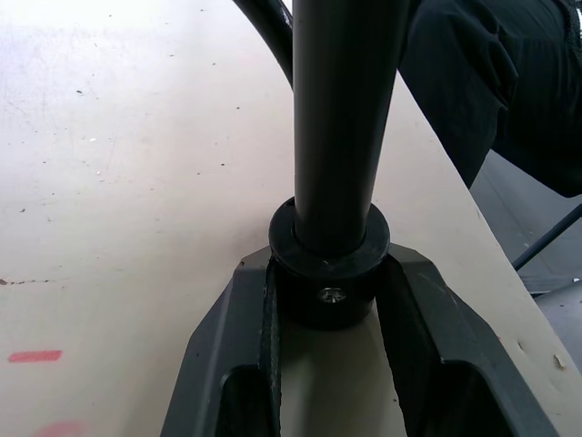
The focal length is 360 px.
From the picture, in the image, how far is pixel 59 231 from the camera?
0.344ft

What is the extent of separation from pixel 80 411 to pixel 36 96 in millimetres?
132

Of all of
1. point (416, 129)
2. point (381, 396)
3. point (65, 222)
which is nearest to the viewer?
point (381, 396)

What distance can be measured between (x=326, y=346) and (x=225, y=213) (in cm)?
5.1

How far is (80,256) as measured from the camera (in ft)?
0.328

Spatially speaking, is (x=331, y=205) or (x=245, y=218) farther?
(x=245, y=218)

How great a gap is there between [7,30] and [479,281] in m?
0.242

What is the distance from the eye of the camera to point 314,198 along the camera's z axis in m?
0.071

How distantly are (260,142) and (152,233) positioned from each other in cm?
5.6

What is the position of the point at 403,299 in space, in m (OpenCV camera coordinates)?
(0.023, 0.017, 0.071)

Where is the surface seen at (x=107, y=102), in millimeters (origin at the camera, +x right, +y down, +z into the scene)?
(-77, -47, 148)

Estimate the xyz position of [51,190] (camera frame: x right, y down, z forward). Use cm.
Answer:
(-7.8, -0.8, 11.5)

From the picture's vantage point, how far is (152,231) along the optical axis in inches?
4.22

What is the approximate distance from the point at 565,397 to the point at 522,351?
0.042 ft

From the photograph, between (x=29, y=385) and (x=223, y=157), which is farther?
(x=223, y=157)

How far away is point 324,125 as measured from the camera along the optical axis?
60mm

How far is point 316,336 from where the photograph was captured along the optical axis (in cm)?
9.1

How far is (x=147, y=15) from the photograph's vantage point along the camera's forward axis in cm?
20.3

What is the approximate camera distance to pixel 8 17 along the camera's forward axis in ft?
0.611

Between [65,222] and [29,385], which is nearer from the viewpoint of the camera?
[29,385]

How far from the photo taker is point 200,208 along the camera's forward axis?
4.52 inches

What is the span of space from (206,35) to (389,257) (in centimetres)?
17.1

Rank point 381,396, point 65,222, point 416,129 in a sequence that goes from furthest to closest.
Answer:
point 416,129 > point 65,222 > point 381,396
